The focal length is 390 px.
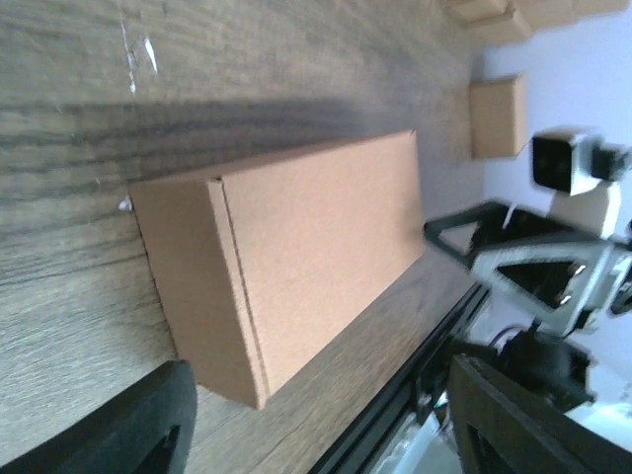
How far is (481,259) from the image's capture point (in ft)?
0.787

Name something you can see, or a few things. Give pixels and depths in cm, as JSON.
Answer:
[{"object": "box", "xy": [316, 248], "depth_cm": 17.7}]

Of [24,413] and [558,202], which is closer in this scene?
[24,413]

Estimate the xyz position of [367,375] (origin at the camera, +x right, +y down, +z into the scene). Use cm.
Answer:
(4.2, 11.9, 34.0)

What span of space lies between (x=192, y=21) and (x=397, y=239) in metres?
0.165

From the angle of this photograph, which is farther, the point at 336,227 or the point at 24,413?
the point at 336,227

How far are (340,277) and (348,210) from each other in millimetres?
34

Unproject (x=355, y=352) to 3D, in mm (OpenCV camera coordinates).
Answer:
(29, 92, 318)

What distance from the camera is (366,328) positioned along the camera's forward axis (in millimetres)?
333

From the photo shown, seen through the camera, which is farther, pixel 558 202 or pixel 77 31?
pixel 558 202

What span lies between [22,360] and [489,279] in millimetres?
238

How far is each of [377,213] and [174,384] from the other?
6.53 inches

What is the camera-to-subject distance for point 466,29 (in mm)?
540

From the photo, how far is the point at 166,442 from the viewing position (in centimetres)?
6.8

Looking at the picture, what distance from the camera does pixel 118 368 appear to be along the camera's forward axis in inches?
6.11

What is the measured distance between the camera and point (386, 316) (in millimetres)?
365

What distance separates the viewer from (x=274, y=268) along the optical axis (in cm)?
15.4

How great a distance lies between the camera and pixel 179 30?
170 millimetres
